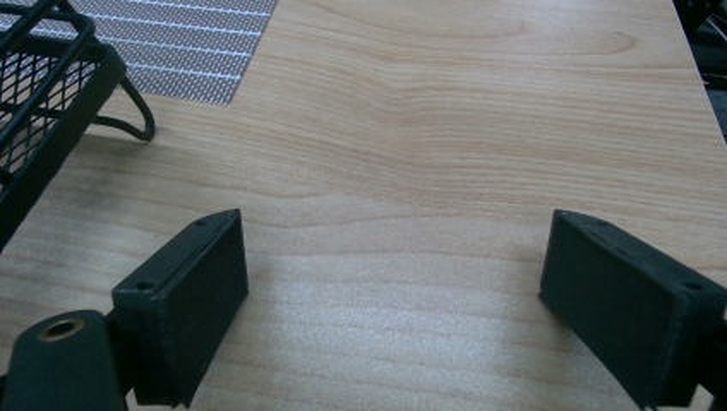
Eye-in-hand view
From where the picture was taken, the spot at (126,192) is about 0.116 m away.
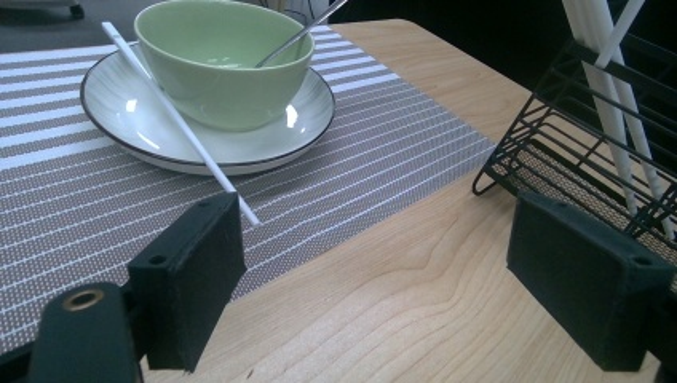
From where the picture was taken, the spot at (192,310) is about 0.070 m away.
